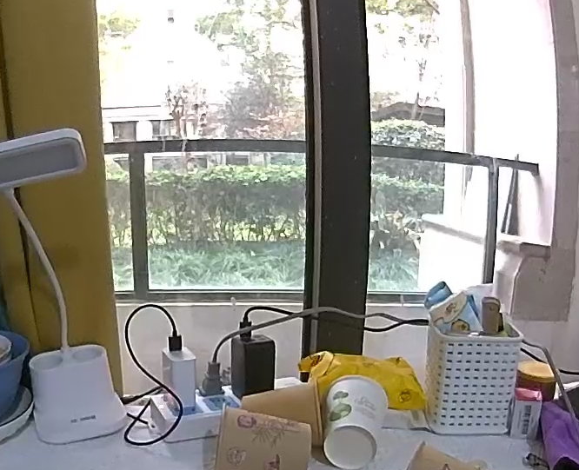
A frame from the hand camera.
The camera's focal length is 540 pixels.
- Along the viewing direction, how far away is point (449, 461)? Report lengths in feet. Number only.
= 1.3
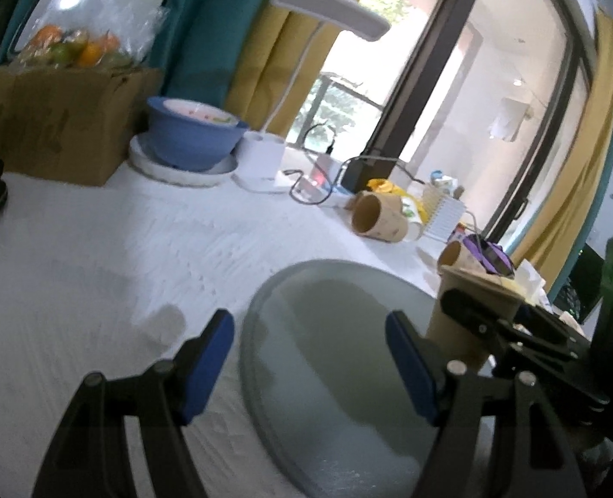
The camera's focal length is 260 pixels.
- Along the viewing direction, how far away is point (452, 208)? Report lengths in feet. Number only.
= 1.9
